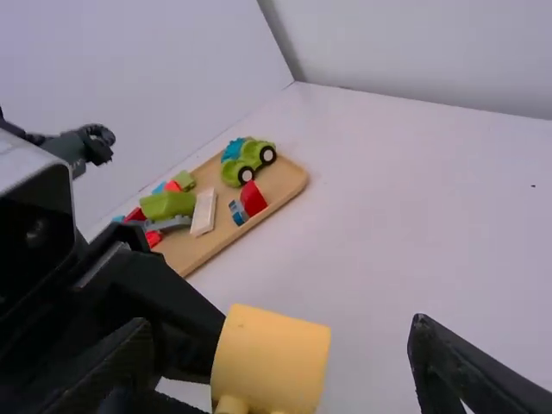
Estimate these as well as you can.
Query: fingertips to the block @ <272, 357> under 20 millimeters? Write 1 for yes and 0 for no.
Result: 1
